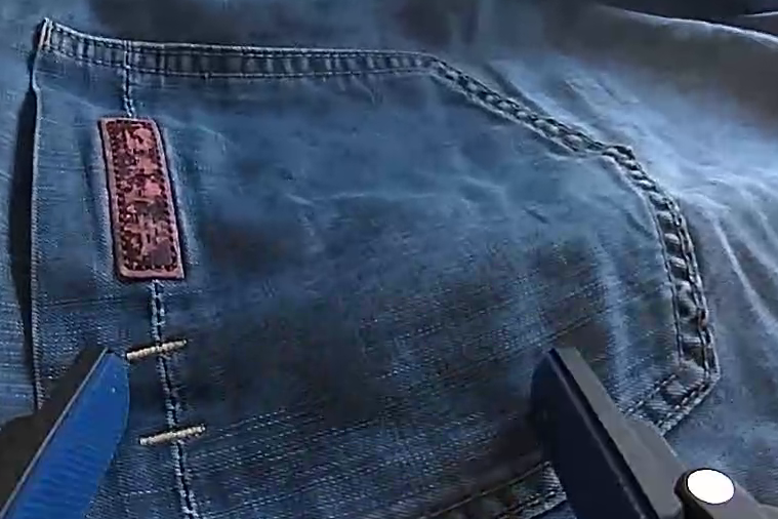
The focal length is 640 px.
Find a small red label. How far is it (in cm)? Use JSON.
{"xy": [136, 163], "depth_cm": 13.7}
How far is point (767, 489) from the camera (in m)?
0.086
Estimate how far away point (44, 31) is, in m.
0.153
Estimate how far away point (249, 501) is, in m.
0.094
